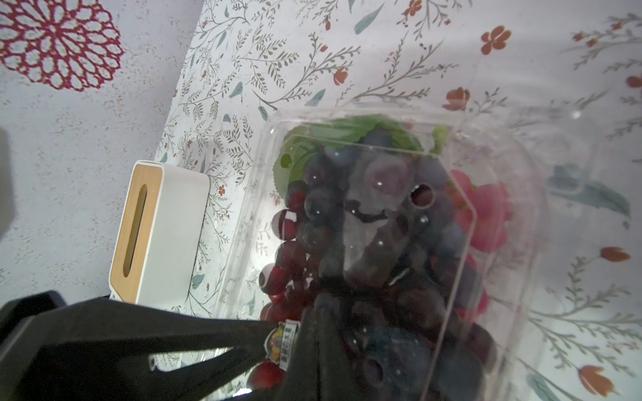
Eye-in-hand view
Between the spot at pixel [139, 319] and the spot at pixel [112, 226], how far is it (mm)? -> Approximately 607 mm.
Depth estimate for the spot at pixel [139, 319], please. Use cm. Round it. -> That's 7 cm.
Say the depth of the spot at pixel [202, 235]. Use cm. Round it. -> Its depth is about 32 cm.
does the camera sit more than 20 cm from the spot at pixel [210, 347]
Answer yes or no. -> No.
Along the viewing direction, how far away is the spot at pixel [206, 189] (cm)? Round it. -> The depth is 32 cm.
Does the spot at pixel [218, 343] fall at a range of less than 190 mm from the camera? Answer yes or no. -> Yes.
